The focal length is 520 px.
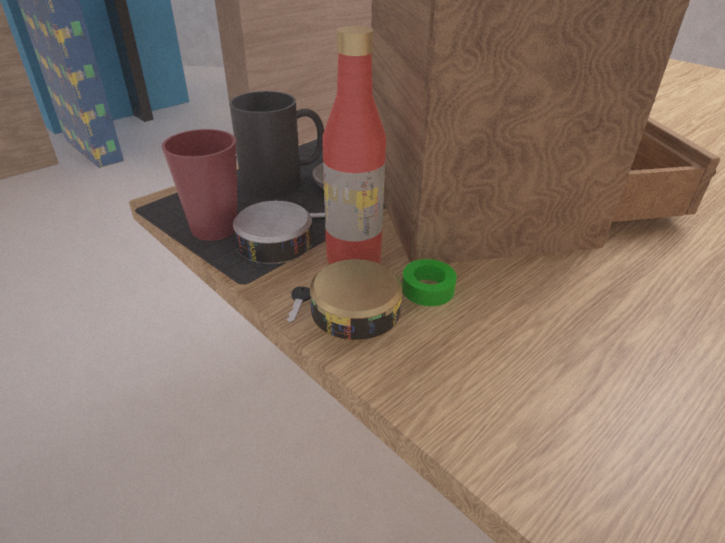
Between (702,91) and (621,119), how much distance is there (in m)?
0.749

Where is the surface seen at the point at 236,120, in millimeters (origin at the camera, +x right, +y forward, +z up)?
(-152, 622, 181)

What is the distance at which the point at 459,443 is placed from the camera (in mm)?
381

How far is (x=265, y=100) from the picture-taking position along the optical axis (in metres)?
0.672

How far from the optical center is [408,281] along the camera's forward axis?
0.504 metres

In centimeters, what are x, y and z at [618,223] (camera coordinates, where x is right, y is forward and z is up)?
(31.4, 63.6, 5.9)

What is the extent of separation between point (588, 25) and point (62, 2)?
6.696 ft

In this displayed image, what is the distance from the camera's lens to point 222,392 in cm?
124.6

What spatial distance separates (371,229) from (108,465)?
0.901m

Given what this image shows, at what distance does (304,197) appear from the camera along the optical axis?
674 millimetres

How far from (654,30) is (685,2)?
3.0 cm

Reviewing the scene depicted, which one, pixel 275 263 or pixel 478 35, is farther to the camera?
pixel 275 263

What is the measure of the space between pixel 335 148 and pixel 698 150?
1.395 ft

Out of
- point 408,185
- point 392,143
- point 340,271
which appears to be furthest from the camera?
point 392,143

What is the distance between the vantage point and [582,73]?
0.461m

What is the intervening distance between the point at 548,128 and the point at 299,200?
316 mm

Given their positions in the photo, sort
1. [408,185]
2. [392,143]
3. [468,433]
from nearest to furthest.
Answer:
[468,433]
[408,185]
[392,143]

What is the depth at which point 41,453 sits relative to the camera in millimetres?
1105

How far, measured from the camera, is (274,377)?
4.214ft

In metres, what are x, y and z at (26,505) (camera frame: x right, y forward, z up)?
(-0.656, 1.014, -0.458)

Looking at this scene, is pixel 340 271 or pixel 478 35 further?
pixel 340 271

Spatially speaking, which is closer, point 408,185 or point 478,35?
point 478,35

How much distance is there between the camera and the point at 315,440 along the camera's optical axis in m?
1.142
